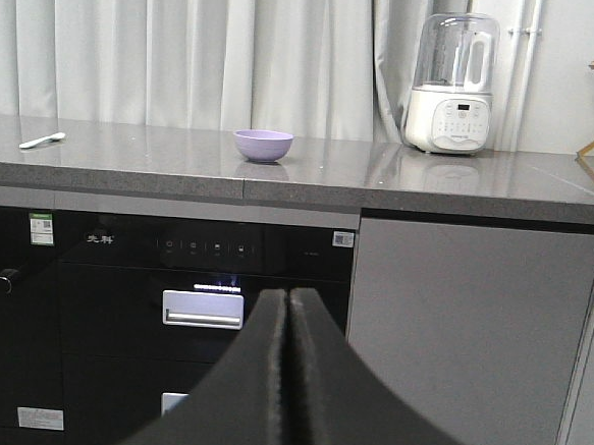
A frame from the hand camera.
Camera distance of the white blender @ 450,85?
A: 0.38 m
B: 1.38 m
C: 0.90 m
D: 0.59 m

B

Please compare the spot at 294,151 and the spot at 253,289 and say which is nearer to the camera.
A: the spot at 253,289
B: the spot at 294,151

A

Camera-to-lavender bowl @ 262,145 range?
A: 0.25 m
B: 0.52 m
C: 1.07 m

C

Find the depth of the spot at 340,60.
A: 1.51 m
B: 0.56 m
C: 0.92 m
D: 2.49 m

A

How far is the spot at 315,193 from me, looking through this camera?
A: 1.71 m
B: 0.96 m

B

